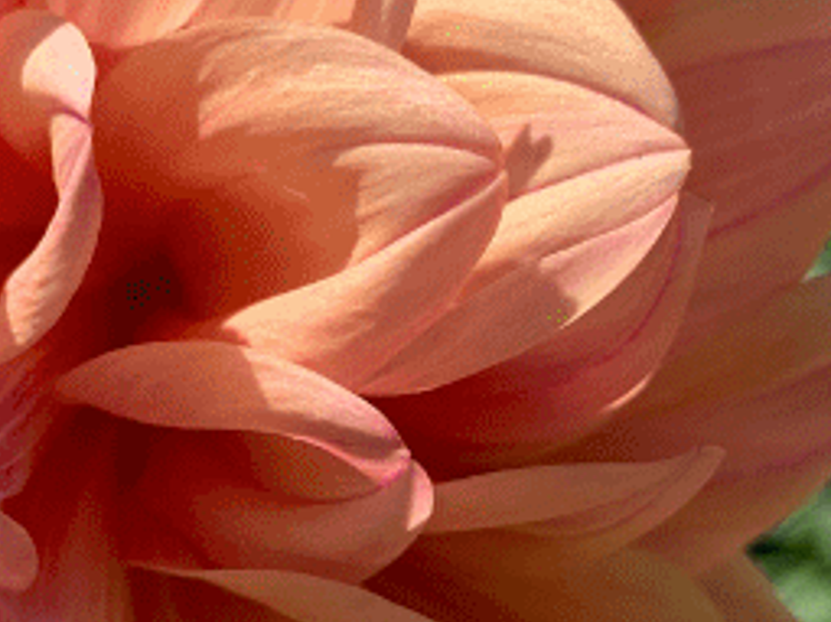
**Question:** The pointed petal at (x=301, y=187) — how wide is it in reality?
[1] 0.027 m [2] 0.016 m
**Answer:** 1

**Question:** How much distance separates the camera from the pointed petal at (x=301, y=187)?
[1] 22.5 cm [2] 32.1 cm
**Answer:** 1

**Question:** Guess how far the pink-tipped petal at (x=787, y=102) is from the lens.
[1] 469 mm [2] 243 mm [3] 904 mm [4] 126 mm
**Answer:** 2

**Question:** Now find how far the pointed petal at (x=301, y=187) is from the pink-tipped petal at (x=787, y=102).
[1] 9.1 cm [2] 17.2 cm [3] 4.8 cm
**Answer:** 3

